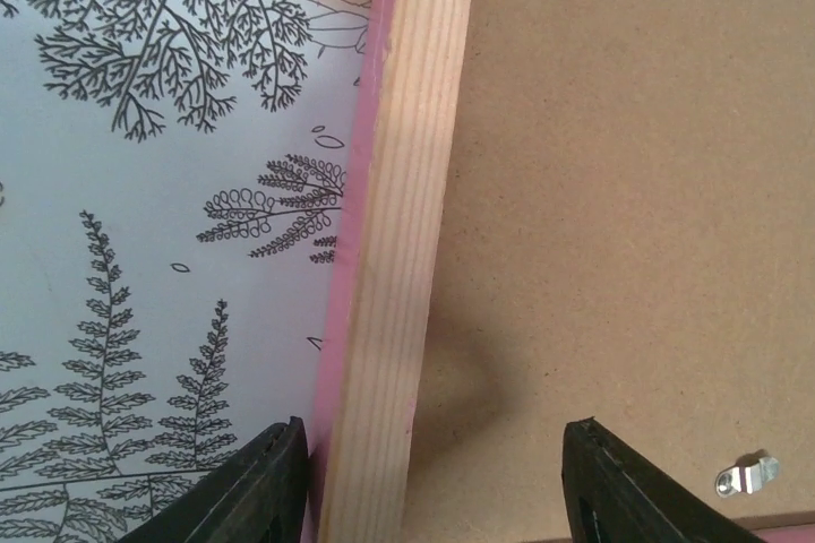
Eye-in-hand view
<question>Say whether the brown backing board located at 668,287 is left of the gripper.</question>
<answer>No.</answer>
<question>How far is the brown backing board located at 668,287 from me, looking through this camera (centimetres)? No need to be exact.</question>
<answer>14 centimeters.</answer>
